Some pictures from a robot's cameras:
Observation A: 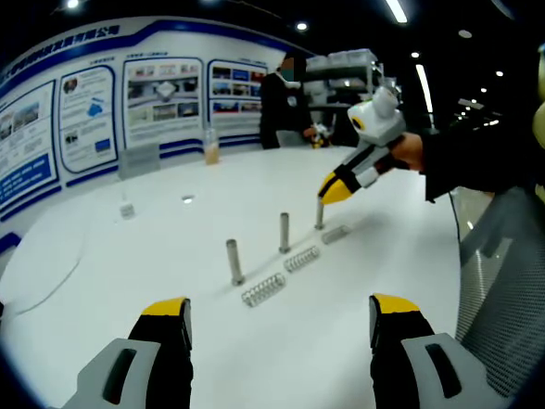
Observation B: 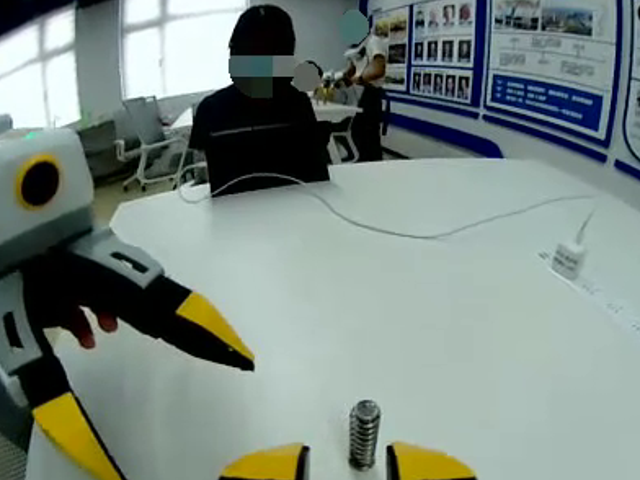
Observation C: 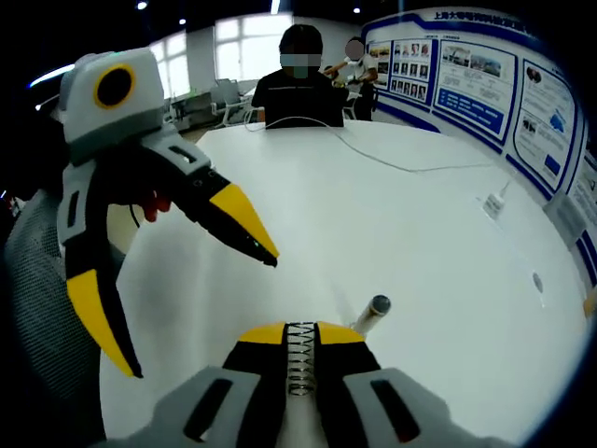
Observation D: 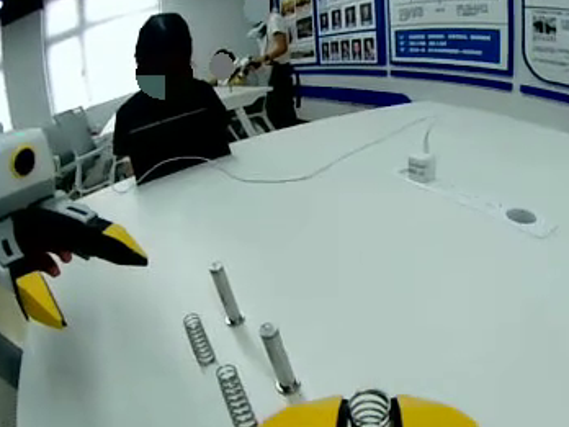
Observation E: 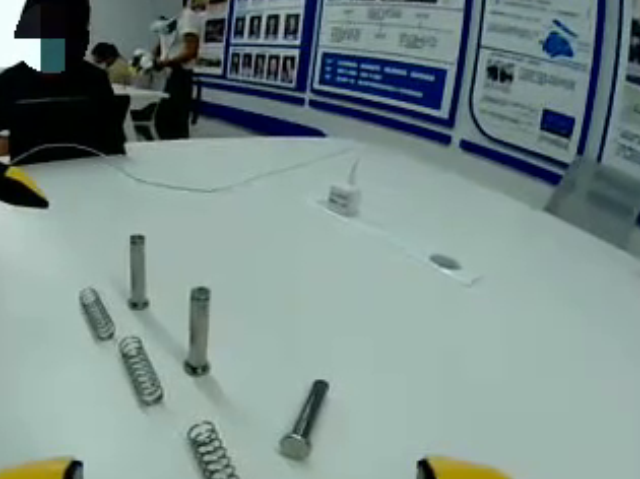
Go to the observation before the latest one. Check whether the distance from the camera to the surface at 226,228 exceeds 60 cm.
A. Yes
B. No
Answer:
B
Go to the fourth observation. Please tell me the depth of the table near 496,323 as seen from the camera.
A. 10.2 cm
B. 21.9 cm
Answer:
B
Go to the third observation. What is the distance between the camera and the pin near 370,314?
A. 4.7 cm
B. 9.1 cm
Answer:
B
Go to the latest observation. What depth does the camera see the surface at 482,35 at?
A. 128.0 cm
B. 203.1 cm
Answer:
B
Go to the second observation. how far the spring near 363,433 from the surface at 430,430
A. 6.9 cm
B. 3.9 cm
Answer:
A
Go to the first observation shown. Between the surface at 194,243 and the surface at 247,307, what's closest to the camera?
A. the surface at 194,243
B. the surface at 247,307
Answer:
B
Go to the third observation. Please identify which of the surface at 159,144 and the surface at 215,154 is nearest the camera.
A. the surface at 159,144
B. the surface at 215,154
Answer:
A
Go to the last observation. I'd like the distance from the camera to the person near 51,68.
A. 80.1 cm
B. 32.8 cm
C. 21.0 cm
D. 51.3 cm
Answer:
A
